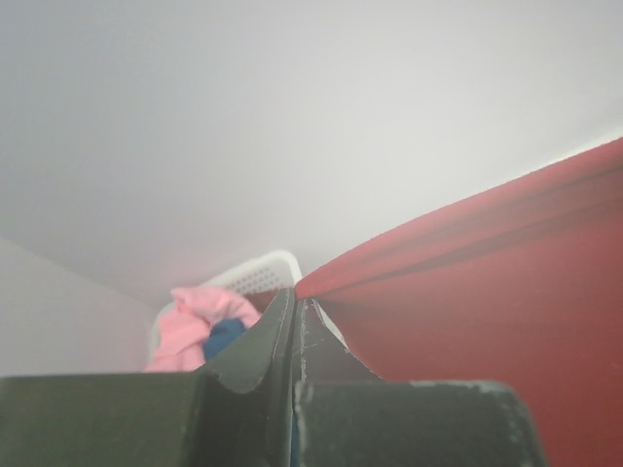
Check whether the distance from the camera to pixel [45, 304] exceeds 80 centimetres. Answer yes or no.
No.
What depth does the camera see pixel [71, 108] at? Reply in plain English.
Along the camera's viewing axis, pixel [71, 108] is 33.6 centimetres out.
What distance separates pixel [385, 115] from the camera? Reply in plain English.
Pixel [385, 115] has a depth from the camera of 42.6 centimetres.
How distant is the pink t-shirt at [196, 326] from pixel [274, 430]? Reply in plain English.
The direct distance between pixel [274, 430] and the pink t-shirt at [196, 326] works out to 52.9 centimetres.
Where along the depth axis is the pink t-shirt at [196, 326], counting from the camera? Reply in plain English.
The pink t-shirt at [196, 326] lies at roughly 55.3 centimetres from the camera.
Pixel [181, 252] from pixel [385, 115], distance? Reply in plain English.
Taking depth into account, pixel [181, 252] and pixel [385, 115] are 32.4 centimetres apart.
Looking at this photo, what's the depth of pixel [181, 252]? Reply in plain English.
Measured from the camera, pixel [181, 252] is 52.3 centimetres away.
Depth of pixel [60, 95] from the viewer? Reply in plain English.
Pixel [60, 95] appears at a camera distance of 32.5 centimetres.
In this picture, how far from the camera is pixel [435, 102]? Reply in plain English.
Pixel [435, 102] sits 42.9 centimetres from the camera.
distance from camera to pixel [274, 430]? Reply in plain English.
Pixel [274, 430] has a depth from the camera of 6.3 centimetres.
